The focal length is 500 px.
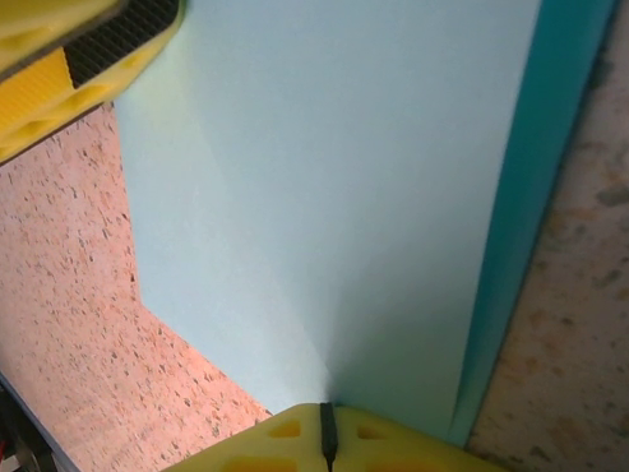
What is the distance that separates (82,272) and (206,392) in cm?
6.7

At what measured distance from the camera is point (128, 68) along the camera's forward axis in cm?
8.6

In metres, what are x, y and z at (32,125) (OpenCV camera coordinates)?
(-0.053, -0.021, 0.095)

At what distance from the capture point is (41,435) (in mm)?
349

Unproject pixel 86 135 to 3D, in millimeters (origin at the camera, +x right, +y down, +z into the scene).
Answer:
(-58, -25, 128)

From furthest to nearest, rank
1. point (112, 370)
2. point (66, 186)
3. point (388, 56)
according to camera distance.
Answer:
point (112, 370), point (66, 186), point (388, 56)

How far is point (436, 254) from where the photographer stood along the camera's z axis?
64mm

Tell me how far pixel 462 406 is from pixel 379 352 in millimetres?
14

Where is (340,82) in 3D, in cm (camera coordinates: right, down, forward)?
(0.3, -2.0, 6.5)

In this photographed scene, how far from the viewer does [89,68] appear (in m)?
0.08

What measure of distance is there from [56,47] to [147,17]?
1.9 cm

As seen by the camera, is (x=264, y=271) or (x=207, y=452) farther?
(x=264, y=271)

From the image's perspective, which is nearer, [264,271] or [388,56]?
[388,56]

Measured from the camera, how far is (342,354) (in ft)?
0.27

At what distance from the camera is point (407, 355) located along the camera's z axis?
2.87 inches

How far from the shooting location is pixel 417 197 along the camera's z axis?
63 mm

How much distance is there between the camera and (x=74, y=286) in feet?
0.58

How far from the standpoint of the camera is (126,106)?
0.11 m

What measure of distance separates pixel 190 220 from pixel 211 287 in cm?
1.5

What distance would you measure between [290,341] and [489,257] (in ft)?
0.15

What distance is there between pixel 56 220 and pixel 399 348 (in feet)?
0.45

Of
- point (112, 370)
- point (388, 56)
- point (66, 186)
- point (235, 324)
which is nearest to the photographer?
point (388, 56)

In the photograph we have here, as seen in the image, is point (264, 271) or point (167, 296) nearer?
point (264, 271)
